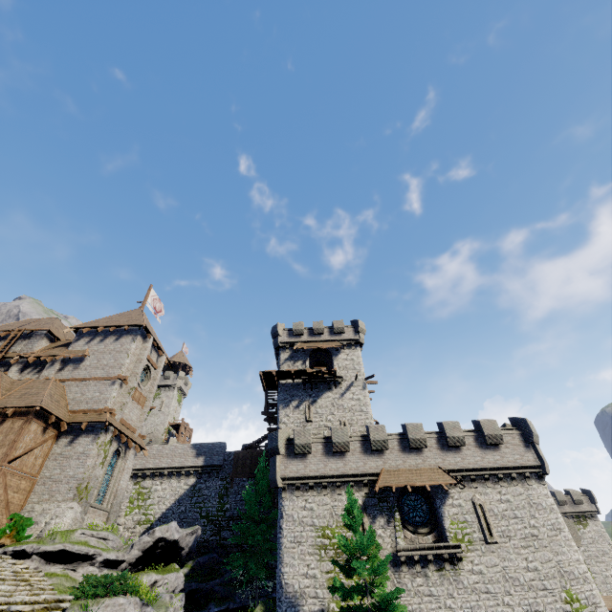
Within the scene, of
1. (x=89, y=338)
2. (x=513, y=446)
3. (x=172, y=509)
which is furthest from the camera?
(x=172, y=509)

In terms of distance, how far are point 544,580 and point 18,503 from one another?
33.1 meters

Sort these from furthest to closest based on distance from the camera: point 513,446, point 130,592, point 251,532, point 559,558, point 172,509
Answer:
point 172,509, point 251,532, point 513,446, point 559,558, point 130,592

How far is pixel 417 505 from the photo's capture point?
22.5 meters

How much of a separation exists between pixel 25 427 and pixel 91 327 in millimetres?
10760

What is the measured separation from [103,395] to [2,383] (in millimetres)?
6527

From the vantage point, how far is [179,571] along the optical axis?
71.5 feet

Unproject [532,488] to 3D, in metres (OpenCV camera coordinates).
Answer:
(16.50, 13.29, 22.33)

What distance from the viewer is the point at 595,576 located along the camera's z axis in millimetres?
42875

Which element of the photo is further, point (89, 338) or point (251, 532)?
point (89, 338)

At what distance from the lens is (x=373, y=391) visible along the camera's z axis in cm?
3684

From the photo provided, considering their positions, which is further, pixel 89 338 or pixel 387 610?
pixel 89 338

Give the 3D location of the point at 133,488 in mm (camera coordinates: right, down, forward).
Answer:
(-19548, 20631, 34656)

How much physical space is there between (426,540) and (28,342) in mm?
36416

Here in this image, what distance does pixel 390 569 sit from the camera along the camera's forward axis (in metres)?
19.6

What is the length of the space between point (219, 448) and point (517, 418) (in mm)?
31169

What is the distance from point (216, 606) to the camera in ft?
79.2

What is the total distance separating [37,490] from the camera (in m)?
20.1

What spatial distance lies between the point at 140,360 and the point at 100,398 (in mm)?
4461

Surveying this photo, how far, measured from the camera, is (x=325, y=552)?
20.2 metres

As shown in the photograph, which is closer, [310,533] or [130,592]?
[130,592]

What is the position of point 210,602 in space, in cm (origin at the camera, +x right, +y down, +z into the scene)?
(-771, 2406, 2480)

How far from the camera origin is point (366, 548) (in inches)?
672
